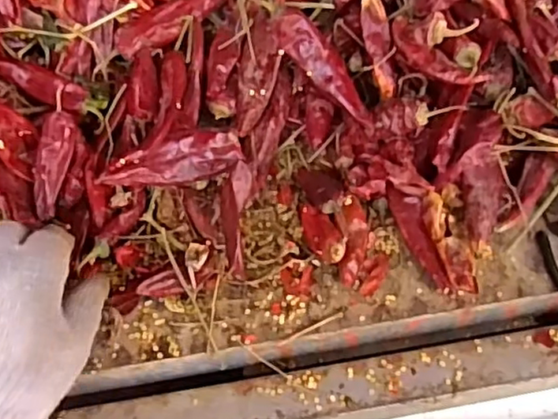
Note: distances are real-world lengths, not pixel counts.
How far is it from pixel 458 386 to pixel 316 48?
0.890ft

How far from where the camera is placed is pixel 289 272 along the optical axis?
471 millimetres

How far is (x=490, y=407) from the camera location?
0.510 m

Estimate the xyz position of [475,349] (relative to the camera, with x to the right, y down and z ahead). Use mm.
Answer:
(143, 101, 456)

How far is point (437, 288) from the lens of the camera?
46.7 centimetres

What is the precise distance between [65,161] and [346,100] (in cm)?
22.3

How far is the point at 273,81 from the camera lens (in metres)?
0.505

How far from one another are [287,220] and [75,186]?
16.9 centimetres

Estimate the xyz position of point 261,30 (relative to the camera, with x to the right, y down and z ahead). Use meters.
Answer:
(-0.014, -0.143, 0.501)

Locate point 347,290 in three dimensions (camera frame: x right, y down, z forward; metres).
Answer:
(0.051, 0.060, 0.466)

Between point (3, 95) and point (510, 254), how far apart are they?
16.64 inches

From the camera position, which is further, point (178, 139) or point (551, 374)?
point (178, 139)

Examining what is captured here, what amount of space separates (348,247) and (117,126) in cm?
20.8

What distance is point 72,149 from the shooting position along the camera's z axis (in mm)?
479

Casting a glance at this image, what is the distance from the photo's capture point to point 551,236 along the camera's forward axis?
49.4 centimetres

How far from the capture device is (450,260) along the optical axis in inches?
18.38

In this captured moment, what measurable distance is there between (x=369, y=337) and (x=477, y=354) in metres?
0.078

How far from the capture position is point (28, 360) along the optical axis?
1.128 ft

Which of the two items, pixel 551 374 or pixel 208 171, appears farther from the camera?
pixel 208 171

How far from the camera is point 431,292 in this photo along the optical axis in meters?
0.467

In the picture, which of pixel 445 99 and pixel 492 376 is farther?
pixel 445 99
